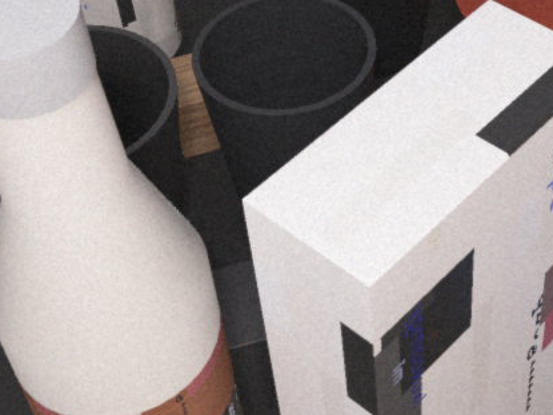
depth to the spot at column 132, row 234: 29.8 centimeters.
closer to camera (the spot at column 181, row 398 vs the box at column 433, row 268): The box at column 433, row 268.
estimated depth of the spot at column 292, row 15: 47.7 centimeters.
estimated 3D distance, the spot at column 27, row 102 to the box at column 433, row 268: 9.8 centimeters.
